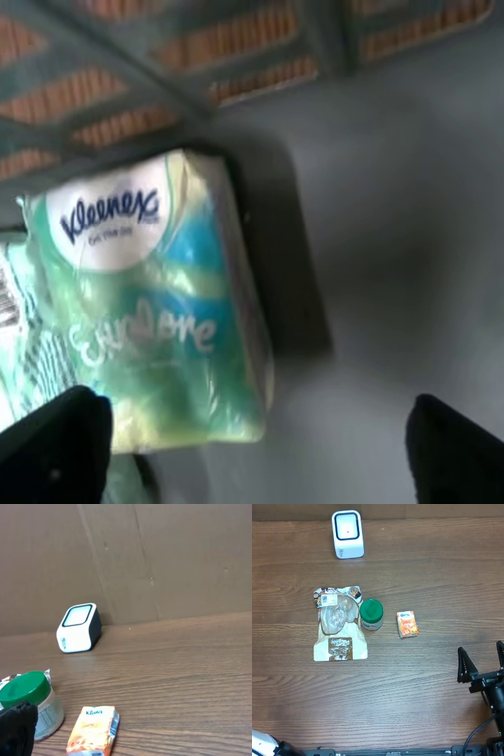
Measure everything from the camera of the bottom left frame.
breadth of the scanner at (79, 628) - 117 mm.
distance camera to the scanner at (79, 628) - 559 mm.
